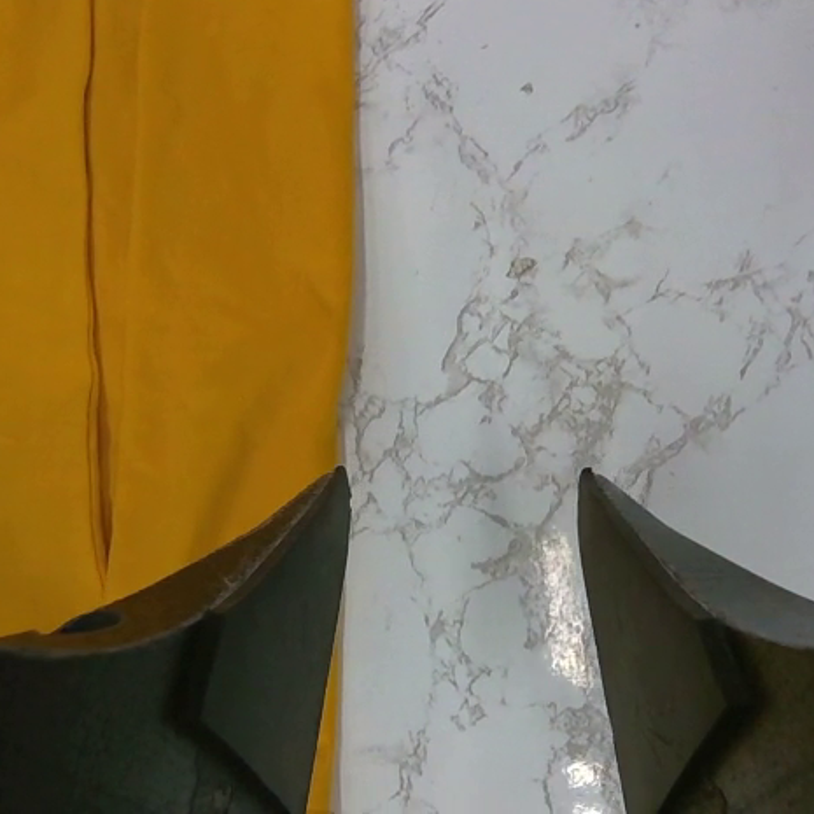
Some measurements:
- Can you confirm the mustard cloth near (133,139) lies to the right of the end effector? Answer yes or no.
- No.
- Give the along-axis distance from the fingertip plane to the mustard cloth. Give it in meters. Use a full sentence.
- In the pointing direction, the distance still to close between the jaws and the mustard cloth is 0.181 meters.
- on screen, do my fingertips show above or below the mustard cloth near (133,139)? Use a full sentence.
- The fingertips appear below the mustard cloth near (133,139) in the frame.
